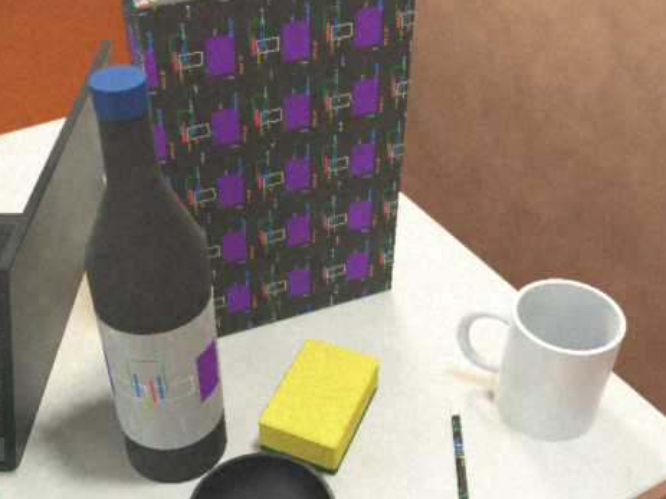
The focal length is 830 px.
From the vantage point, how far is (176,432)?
55.2cm

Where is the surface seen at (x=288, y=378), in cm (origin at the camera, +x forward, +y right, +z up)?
(62.2, -3.4, -9.8)

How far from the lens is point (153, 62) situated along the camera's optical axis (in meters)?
0.531

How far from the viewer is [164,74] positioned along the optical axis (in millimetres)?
539

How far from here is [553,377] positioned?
586 millimetres

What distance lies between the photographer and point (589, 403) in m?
0.606

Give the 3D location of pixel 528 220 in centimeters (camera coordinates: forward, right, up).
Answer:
(100.2, 23.0, 3.4)

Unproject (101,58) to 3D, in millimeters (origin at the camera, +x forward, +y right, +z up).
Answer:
(682, -194, 160)

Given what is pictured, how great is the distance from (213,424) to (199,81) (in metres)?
0.237

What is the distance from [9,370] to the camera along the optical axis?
52.0cm

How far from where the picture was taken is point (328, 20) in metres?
0.568

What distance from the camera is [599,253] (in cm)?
91.8

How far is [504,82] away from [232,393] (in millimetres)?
510

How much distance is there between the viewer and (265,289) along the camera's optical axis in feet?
2.266
